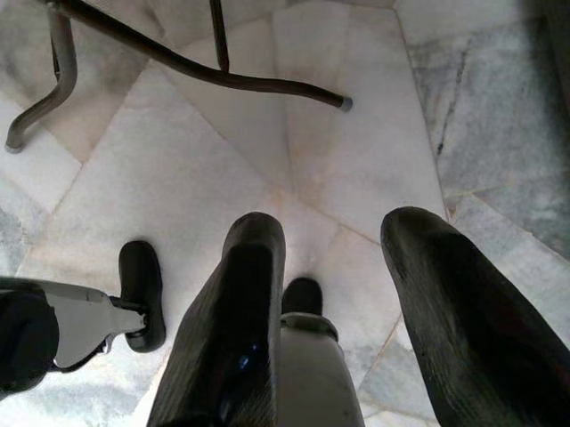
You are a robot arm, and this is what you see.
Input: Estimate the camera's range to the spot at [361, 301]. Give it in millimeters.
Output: Its depth is about 630 mm.
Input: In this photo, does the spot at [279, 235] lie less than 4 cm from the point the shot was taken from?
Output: No.
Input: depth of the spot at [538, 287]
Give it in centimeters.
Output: It's 63.2 cm away.
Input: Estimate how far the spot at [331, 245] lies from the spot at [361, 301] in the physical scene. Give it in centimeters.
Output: Just about 11.0 cm.
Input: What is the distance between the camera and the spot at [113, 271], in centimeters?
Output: The camera is 65.2 cm from the spot at [113, 271].
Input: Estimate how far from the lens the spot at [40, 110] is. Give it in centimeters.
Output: It's roughly 59.3 cm from the lens.
